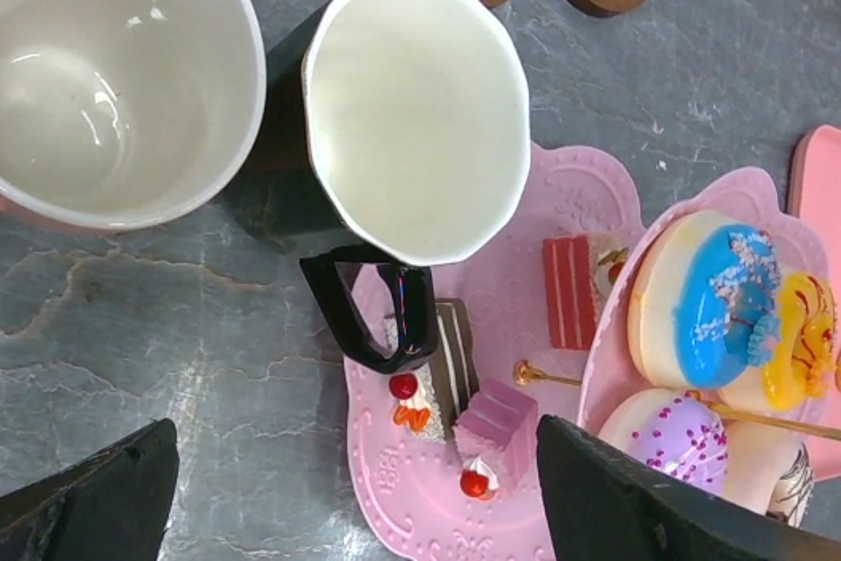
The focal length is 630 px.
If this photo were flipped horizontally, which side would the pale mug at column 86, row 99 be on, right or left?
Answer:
right
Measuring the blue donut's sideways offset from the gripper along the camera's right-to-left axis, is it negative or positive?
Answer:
negative
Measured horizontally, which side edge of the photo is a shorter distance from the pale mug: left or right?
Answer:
left
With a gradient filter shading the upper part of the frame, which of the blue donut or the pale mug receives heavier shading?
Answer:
the pale mug
